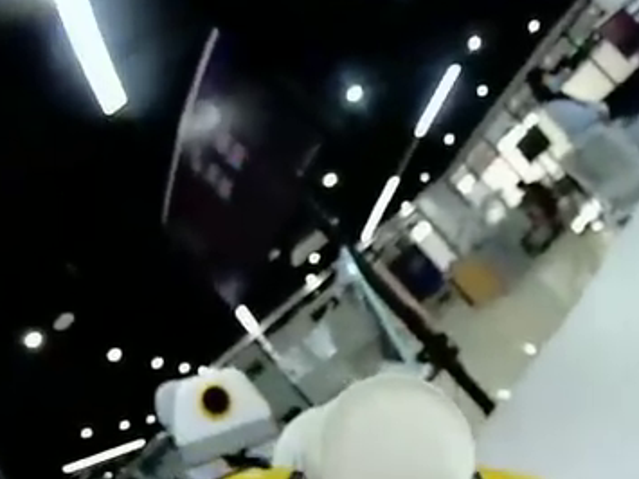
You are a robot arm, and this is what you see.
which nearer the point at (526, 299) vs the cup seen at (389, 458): the cup seen at (389, 458)
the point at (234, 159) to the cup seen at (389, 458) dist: 0.69 metres
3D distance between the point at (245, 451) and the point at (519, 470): 0.35 metres
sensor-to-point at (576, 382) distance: 0.43 metres
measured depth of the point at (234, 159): 0.72 metres
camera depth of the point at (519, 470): 0.37 metres
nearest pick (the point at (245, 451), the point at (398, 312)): the point at (245, 451)
